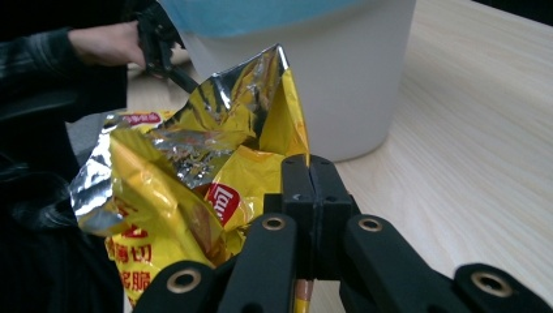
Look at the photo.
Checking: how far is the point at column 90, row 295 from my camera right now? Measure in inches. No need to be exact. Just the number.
12
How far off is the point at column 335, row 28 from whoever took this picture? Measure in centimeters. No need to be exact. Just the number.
18
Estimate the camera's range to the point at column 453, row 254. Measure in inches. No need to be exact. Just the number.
8
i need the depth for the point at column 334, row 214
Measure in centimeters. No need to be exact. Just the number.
8
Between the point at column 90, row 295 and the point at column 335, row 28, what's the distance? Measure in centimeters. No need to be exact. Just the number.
37
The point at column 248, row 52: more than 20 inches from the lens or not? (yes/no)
no
